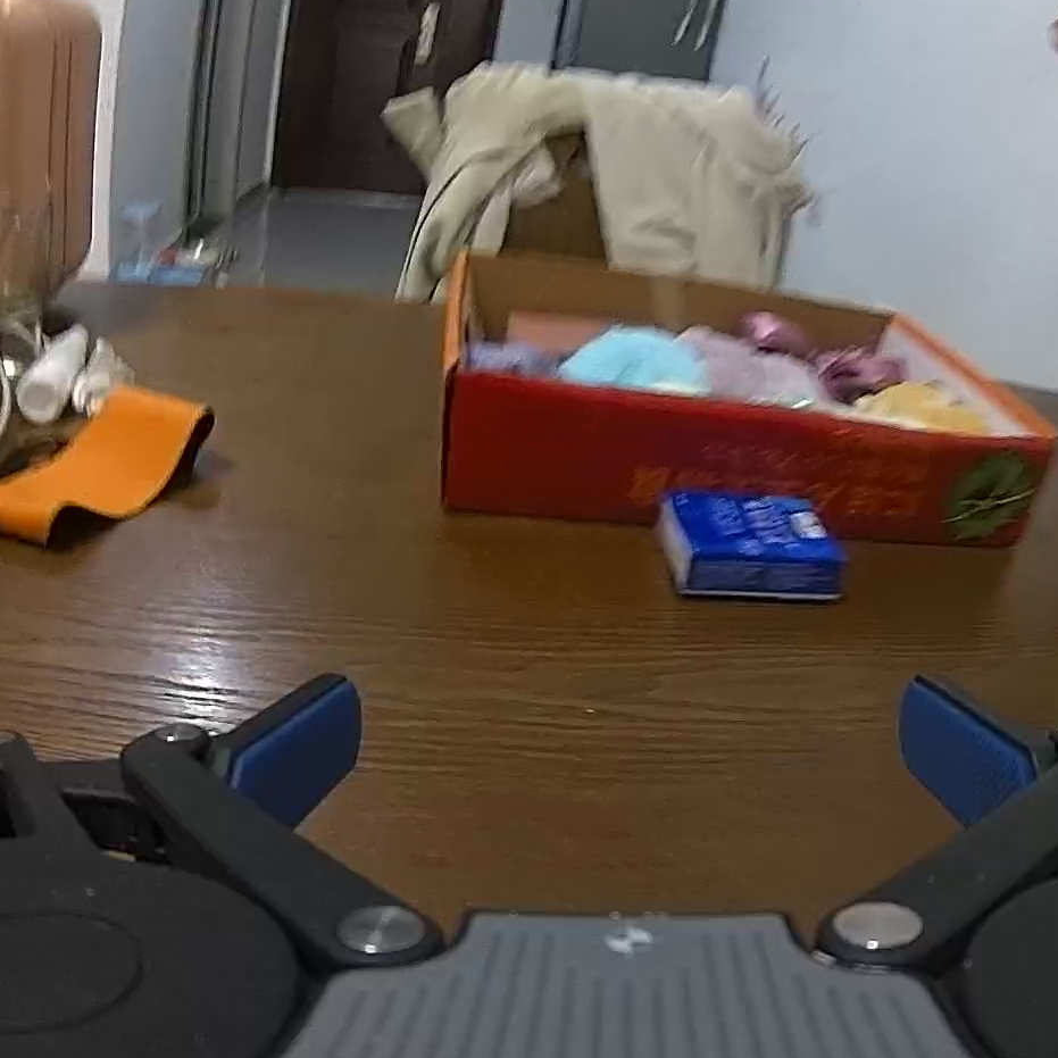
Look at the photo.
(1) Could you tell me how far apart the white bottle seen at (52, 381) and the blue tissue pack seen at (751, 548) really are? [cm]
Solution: Somewhere around 36.9cm.
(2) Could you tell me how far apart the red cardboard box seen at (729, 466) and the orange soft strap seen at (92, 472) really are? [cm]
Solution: Somewhere around 30.1cm.
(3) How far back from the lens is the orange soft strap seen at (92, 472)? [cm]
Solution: 33.6cm.
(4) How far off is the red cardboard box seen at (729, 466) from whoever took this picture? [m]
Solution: 0.395m, roughly.
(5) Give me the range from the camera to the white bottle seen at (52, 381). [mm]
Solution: Approximately 374mm.
